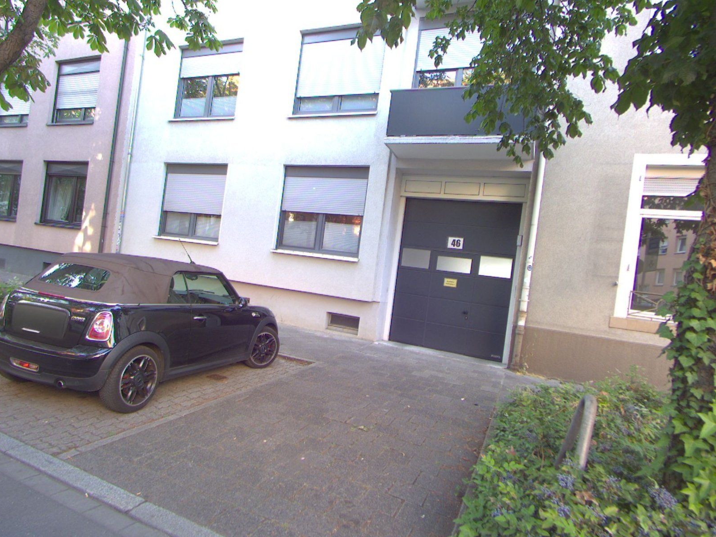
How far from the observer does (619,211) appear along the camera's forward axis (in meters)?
7.69

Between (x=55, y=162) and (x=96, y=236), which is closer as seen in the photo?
(x=96, y=236)

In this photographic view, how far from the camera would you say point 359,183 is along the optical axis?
9.46m

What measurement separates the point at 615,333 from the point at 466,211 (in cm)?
341

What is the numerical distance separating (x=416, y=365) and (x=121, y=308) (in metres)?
4.94

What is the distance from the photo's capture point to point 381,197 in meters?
9.14

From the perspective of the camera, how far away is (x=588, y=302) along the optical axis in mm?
7751

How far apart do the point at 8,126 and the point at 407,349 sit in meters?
15.2

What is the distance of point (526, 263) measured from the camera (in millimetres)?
8139

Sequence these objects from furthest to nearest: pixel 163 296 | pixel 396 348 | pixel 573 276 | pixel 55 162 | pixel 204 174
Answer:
pixel 55 162
pixel 204 174
pixel 396 348
pixel 573 276
pixel 163 296

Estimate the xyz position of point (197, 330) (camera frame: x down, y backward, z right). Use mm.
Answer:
(662, -4828, -1802)

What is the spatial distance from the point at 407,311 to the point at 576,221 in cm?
356

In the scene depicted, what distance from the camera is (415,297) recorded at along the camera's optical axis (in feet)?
31.2

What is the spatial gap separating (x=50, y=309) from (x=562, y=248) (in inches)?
299

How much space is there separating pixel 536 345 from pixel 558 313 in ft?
2.13

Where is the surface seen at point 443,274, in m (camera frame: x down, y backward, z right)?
(0.11, -9.28, 1.77)

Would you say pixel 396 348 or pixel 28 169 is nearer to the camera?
pixel 396 348

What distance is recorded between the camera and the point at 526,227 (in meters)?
8.68

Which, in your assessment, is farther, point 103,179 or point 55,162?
point 55,162

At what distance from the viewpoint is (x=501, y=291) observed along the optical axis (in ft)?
29.1

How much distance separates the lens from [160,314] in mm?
4366

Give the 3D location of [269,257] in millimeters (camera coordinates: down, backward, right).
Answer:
(-247, -10074, -2039)

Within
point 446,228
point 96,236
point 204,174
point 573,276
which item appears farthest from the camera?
point 96,236
